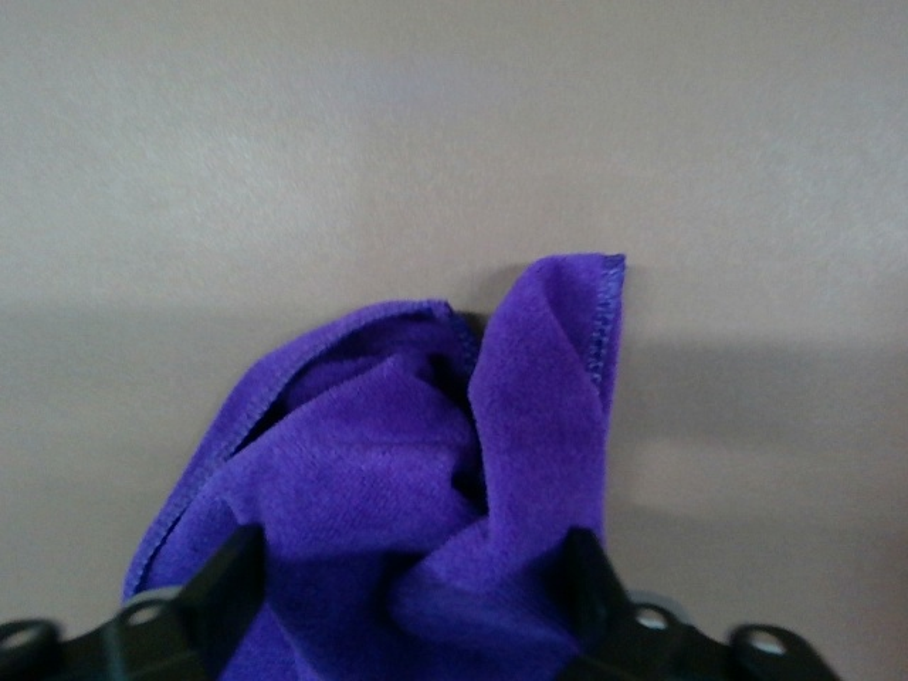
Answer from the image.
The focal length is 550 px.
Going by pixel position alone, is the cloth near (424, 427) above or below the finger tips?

above

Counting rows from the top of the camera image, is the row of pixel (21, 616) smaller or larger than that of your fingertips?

larger

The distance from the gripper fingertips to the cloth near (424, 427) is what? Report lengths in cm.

4.4 centimeters

